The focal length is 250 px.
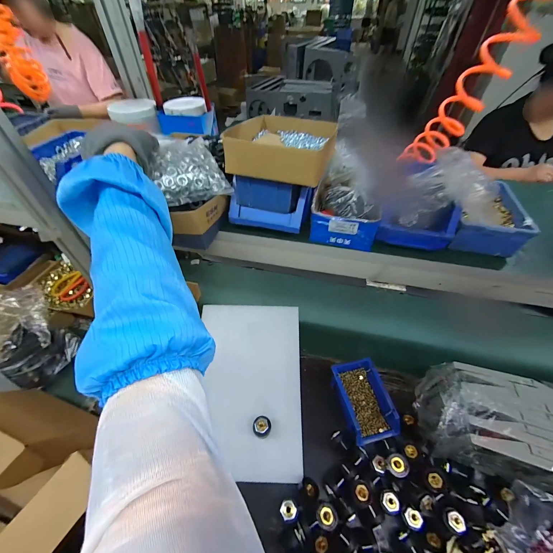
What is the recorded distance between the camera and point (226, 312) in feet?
2.338

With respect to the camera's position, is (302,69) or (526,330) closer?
(526,330)

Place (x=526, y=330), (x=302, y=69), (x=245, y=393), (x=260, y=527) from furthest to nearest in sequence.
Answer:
(x=302, y=69) > (x=526, y=330) > (x=245, y=393) > (x=260, y=527)

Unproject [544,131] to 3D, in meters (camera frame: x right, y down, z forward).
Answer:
(1.080, -0.583, 1.014)

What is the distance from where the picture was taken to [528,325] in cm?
94.7

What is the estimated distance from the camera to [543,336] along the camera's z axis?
94.6cm

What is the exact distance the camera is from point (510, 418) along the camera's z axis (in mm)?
453

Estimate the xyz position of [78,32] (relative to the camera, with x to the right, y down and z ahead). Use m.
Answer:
(-0.929, -1.145, 1.183)

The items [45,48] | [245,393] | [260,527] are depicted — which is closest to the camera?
[260,527]

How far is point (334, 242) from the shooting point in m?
0.384

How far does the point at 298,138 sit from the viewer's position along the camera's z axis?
16.13 inches

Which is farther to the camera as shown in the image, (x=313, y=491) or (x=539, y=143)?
(x=539, y=143)

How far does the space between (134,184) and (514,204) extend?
51.6 centimetres

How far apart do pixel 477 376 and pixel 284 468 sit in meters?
0.430

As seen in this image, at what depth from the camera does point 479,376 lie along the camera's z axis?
1.636 ft

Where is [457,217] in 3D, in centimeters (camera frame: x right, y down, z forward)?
(24.4, -8.0, 34.0)

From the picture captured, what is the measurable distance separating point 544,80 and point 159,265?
1.450m

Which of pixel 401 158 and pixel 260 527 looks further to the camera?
pixel 401 158

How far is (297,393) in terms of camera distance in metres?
0.621

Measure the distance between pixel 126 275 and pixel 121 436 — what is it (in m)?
0.117

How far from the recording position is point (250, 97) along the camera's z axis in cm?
198.2

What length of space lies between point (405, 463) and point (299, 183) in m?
0.545

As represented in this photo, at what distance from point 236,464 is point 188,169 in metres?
0.570
